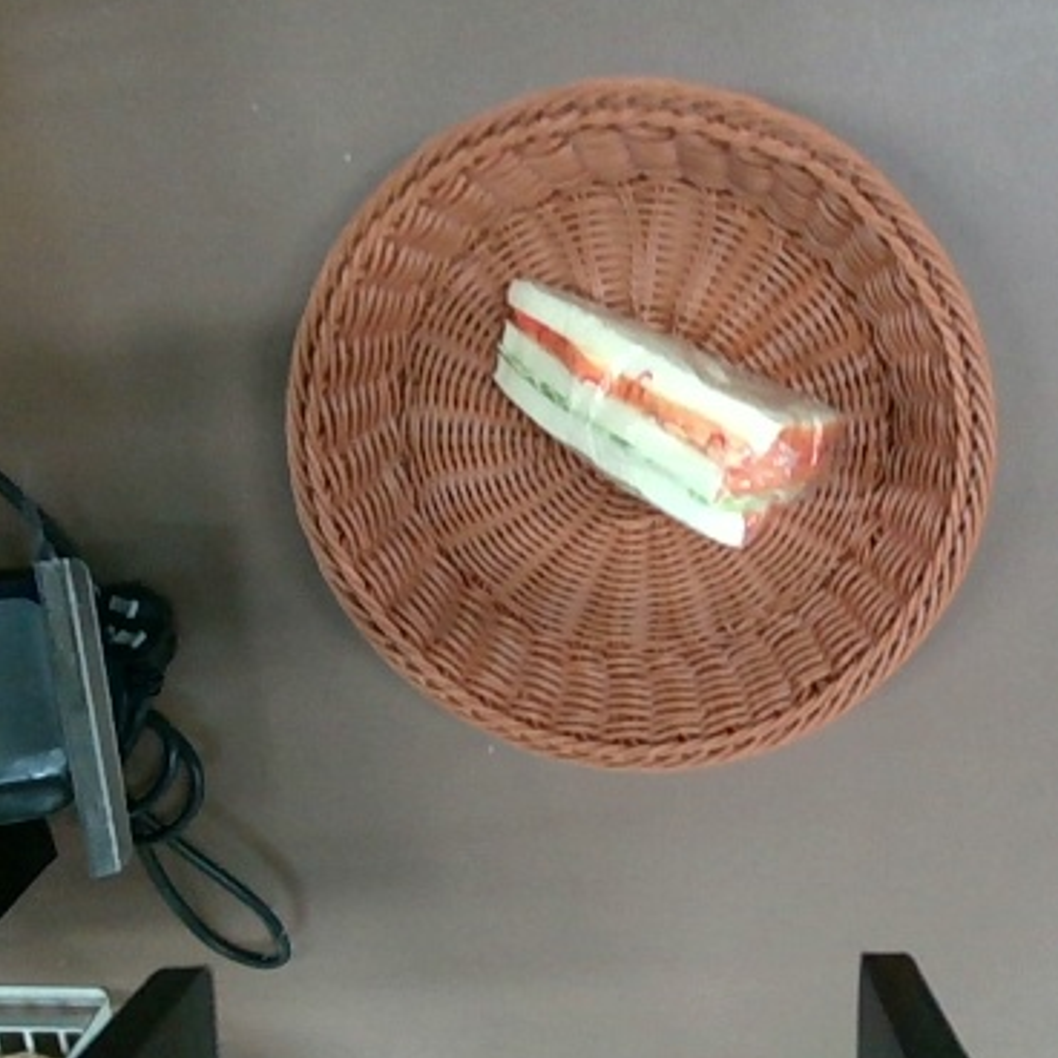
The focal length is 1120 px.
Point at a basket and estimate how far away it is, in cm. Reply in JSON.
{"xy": [386, 527], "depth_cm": 49.7}
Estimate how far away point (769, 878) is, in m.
0.593
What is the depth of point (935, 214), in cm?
48.2
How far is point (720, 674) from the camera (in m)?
0.526
